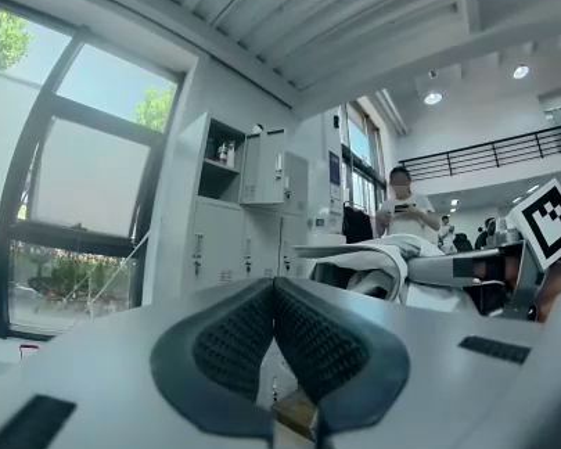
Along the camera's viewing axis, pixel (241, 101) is 1.85 m out.
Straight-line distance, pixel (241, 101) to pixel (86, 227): 1.81 m.
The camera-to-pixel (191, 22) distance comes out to 1.20 m.
